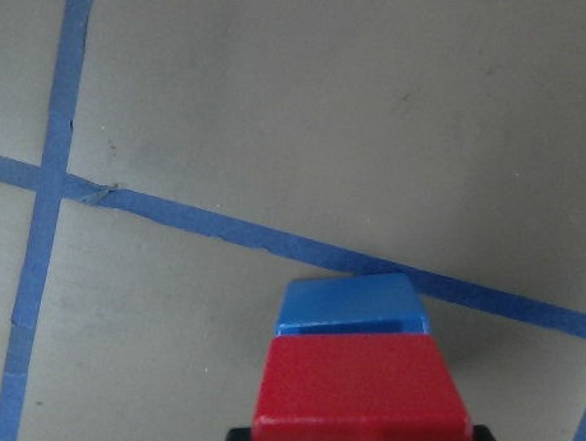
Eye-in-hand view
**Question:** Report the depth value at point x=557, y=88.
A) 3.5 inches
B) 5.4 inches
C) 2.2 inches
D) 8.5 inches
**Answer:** D

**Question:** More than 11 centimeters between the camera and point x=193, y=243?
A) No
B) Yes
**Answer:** B

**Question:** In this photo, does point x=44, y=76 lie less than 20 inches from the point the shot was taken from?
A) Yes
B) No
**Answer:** A

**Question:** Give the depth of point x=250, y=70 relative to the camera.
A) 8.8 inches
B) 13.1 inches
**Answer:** A

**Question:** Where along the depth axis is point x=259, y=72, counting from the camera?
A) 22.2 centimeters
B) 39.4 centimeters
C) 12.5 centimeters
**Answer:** A

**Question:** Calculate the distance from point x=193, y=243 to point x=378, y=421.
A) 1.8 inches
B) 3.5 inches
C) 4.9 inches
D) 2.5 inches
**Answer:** C

